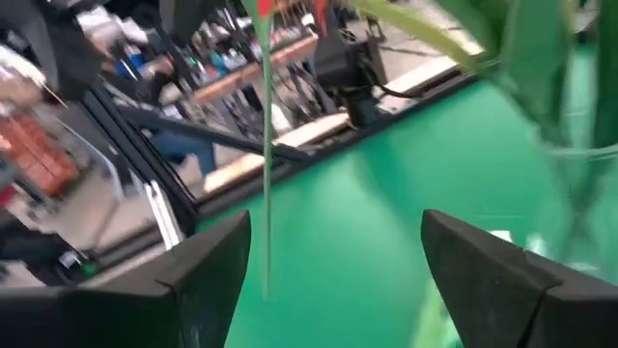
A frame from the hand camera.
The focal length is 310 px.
**Suppose you drive the end effector forward by 0.07 metres. Would you still come up short of the green leaf at pixel 605,121? (Y/N)**
N.

**Find the gripper displacement, left-right and up-down in the camera view, that aligns it with the green leaf at pixel 605,121.**
Right 0.135 metres and up 0.026 metres.

